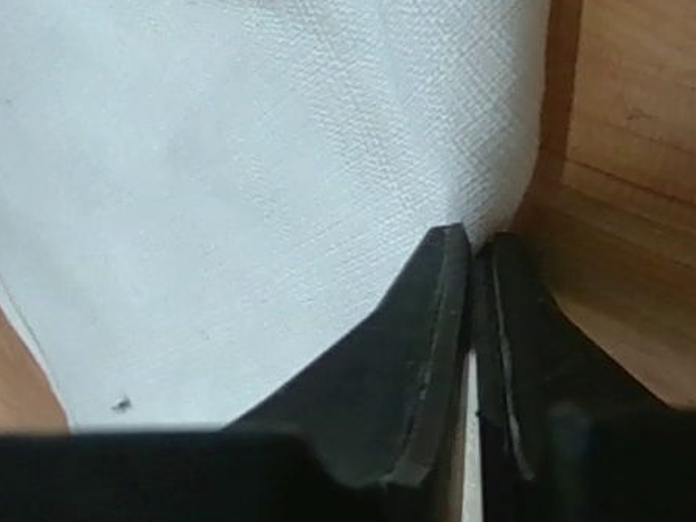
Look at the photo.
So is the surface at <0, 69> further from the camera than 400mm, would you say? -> no
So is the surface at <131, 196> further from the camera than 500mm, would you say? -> no
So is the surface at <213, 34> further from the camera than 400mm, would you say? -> no
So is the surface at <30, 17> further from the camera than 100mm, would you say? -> yes
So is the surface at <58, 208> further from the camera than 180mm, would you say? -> yes
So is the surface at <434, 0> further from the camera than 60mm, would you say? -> yes
